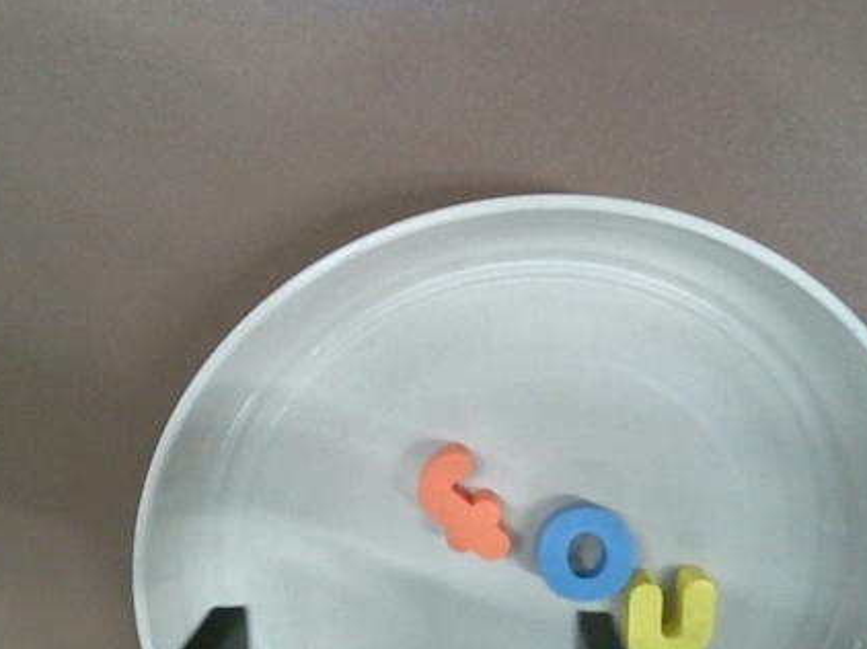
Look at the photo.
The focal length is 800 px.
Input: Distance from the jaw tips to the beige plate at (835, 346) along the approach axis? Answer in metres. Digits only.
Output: 0.025
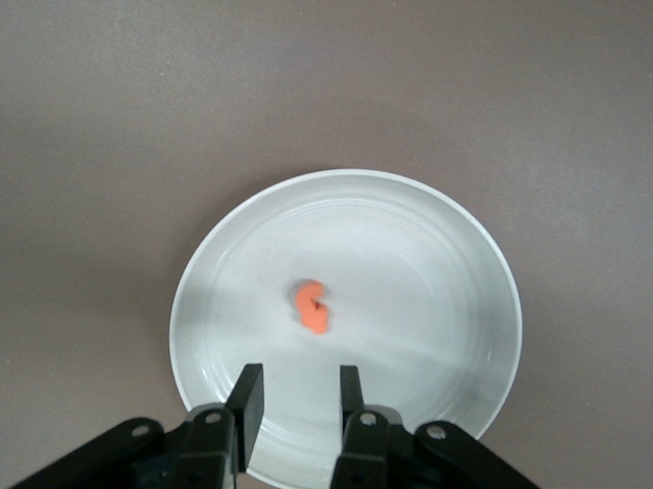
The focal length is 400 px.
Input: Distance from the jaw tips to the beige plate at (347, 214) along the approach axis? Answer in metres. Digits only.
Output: 0.070
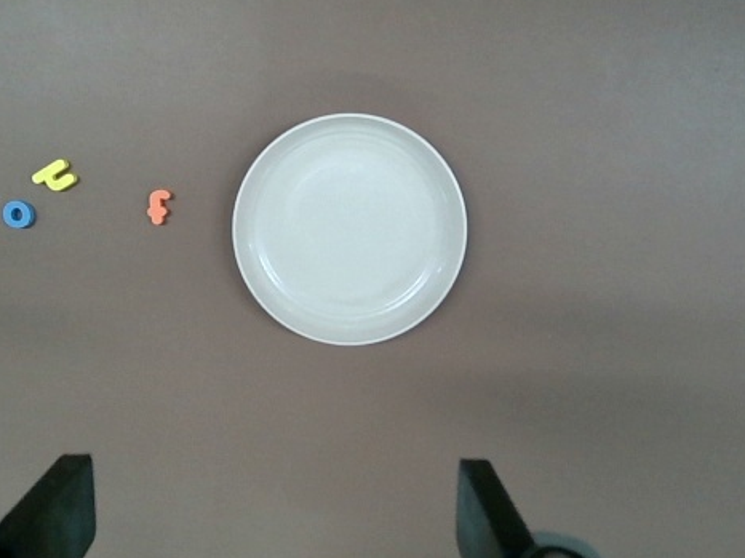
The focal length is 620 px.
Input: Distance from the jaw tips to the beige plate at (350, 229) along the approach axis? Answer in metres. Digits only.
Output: 0.385
